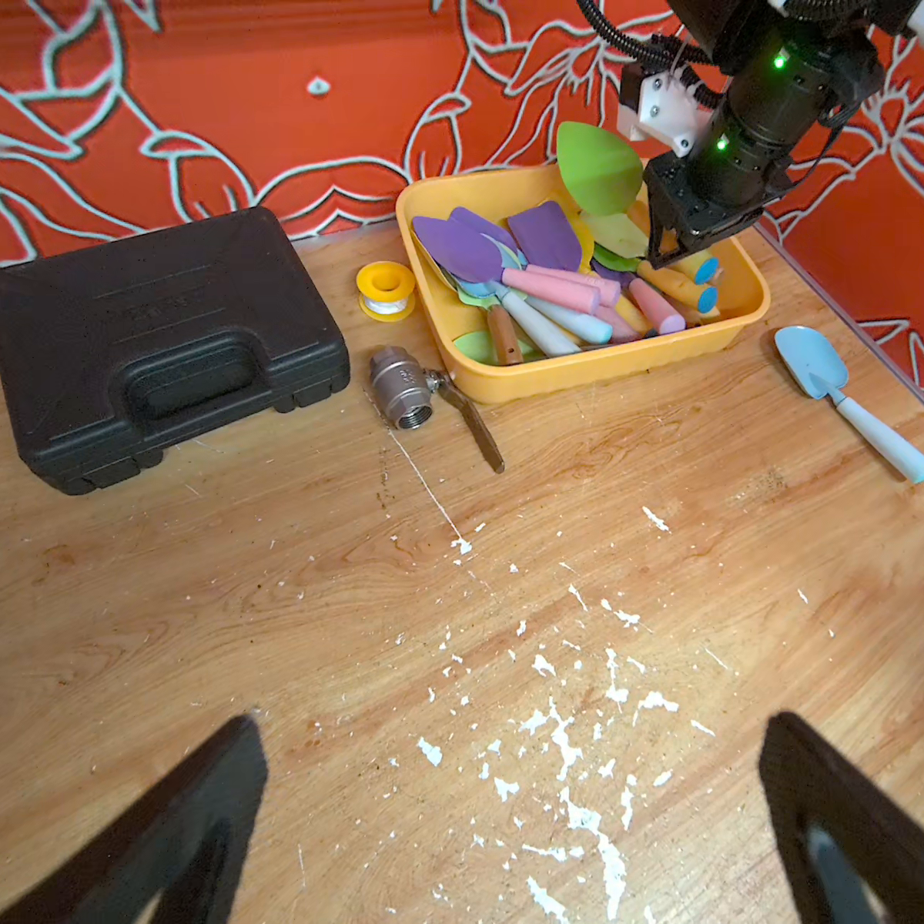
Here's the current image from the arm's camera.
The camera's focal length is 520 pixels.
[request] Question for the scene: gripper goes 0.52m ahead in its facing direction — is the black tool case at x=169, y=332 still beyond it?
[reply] No
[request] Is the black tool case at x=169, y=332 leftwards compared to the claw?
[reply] Yes
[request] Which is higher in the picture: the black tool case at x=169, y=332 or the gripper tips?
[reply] The black tool case at x=169, y=332
